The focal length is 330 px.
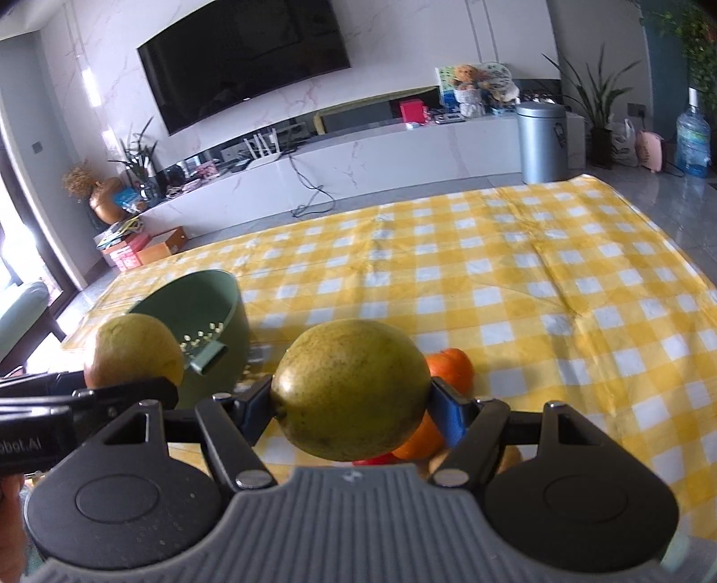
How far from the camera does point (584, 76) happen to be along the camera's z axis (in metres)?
1.268

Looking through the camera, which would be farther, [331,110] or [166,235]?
[166,235]

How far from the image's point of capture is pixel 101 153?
73.85 inches

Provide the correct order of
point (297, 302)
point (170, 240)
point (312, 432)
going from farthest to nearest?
point (170, 240)
point (297, 302)
point (312, 432)

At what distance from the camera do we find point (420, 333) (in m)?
0.327

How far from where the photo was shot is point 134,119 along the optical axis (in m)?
1.715

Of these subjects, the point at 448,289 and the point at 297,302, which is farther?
the point at 297,302

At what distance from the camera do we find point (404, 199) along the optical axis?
158.5 cm

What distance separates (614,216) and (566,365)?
1.041 ft

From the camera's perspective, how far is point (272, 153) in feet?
5.926

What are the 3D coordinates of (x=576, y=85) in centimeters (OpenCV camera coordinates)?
(128.4, -124.7, 130.5)

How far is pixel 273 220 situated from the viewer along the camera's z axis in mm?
1816

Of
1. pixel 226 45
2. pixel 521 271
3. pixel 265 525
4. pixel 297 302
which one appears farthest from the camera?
pixel 226 45

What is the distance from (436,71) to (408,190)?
0.728m

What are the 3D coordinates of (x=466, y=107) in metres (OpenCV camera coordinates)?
(0.599, -1.031, 1.499)

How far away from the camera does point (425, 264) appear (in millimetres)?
415

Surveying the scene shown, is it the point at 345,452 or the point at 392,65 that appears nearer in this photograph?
the point at 345,452

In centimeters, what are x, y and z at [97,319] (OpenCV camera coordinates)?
(-56.2, 3.8, 58.1)

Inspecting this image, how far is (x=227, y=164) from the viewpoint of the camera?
1935mm

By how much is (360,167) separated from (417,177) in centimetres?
30.7

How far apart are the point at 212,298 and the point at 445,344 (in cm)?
27.9

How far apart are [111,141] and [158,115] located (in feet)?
1.712

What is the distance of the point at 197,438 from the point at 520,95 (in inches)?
80.53
